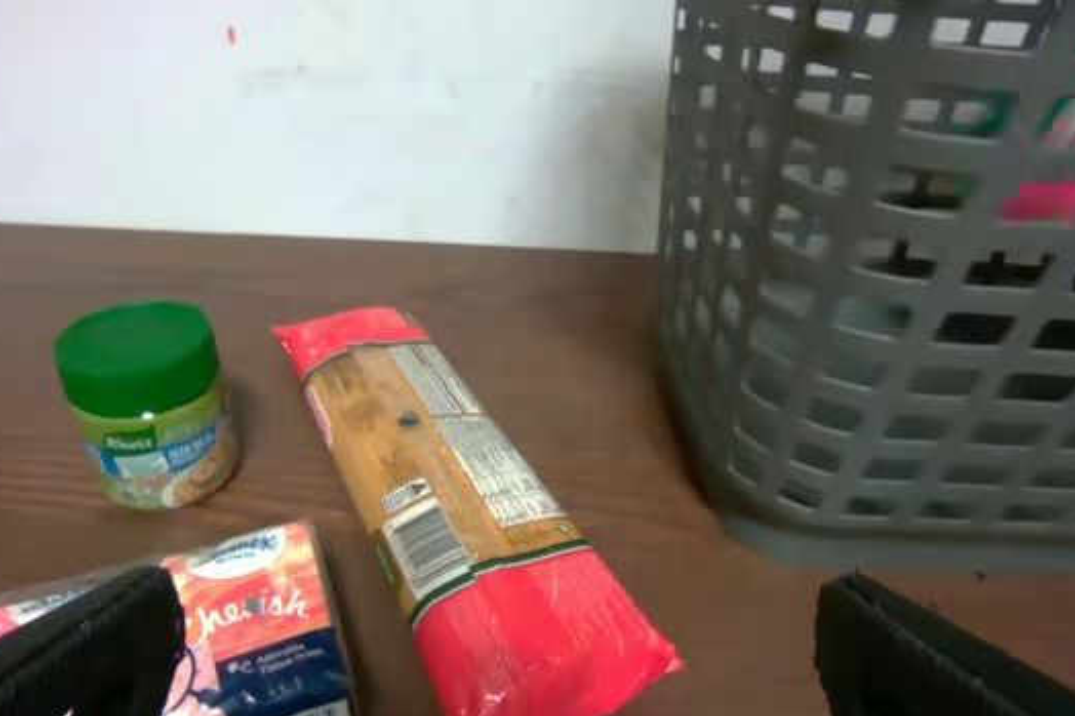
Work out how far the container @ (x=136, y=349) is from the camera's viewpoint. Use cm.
29.1 centimetres
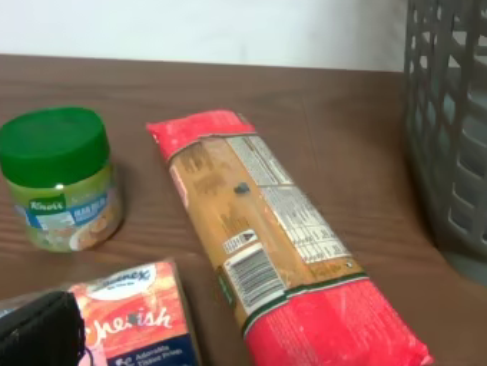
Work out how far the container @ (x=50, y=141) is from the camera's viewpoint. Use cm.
29.1 centimetres
